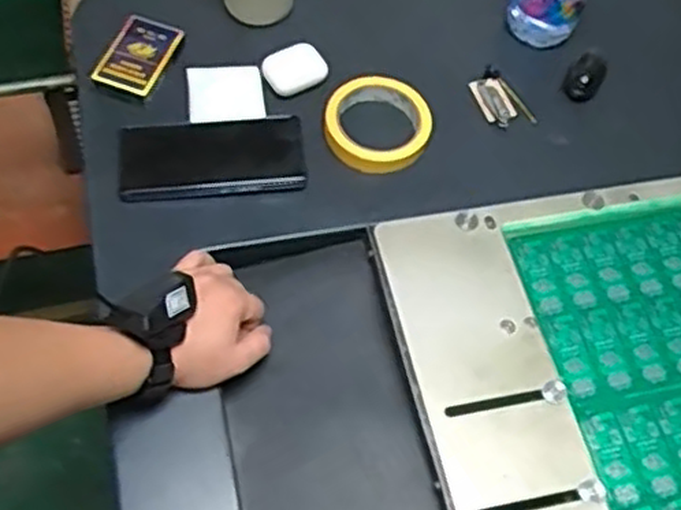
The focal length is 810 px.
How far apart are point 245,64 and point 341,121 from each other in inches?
4.53

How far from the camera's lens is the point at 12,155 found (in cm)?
110.0

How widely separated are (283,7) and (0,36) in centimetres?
49.1

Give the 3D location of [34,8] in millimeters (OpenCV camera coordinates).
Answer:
(-400, -322, 1034)

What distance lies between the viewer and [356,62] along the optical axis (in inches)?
30.81

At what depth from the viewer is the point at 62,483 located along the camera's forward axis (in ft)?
4.644

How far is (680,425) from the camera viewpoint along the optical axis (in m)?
0.642

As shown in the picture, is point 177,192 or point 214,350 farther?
point 177,192

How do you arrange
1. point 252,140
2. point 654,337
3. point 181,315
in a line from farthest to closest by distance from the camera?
1. point 252,140
2. point 654,337
3. point 181,315

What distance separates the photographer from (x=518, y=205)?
738mm

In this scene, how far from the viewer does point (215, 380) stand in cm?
62.4

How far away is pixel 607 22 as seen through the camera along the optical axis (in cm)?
79.3

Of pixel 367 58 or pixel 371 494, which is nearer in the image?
pixel 371 494

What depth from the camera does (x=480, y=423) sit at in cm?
63.1

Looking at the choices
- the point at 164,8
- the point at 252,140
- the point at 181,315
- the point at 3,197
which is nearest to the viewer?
the point at 181,315

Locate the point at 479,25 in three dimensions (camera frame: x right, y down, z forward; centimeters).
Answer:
(14.4, -23.9, 84.2)

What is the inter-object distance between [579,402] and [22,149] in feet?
2.675

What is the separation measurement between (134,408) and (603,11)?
1.869ft

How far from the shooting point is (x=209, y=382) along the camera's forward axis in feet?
2.049

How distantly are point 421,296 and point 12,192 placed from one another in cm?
69.4

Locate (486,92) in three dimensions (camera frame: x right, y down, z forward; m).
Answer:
(0.142, -0.159, 0.796)

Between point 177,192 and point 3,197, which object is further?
point 3,197

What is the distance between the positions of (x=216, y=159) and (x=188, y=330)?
0.625ft
